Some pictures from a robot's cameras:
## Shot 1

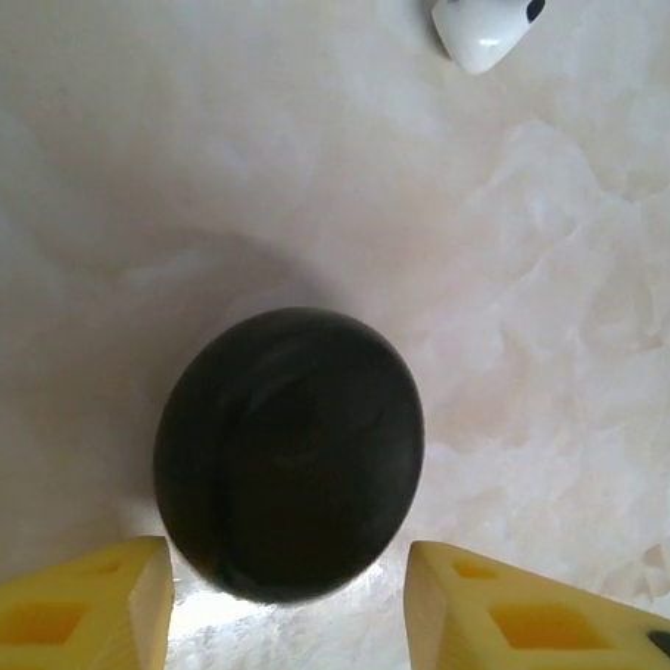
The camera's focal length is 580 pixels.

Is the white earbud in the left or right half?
right
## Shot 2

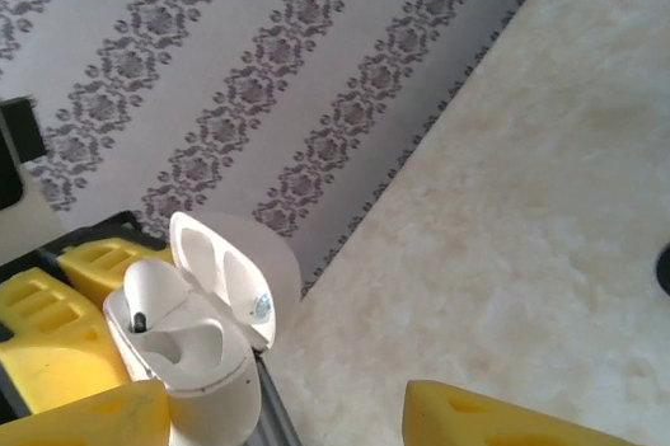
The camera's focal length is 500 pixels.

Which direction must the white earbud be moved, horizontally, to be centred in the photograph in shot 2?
right
